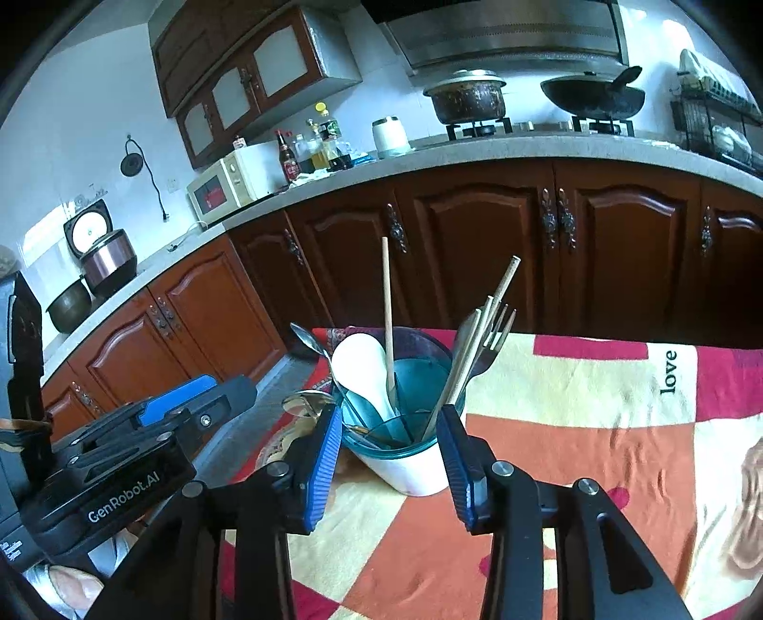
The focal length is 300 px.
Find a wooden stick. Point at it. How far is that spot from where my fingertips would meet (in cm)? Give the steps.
Where the fingertips would meet: at (386, 420), depth ≈ 12.9 cm
Wooden stick: at (390, 356), depth ≈ 28.2 cm
Ahead = object depth − fingertip depth = 28.2 − 12.9 = 15.3 cm
Right of the fingertips ≈ 0.5 cm
Down from the fingertips ≈ -2.0 cm
Straight-line distance = √(ahead² + right² + down²) = √(15.3² + 0.5² + (-2.0)²) = 15.4 cm
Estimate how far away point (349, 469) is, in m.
0.332
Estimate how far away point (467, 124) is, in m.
0.703
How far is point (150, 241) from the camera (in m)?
1.129
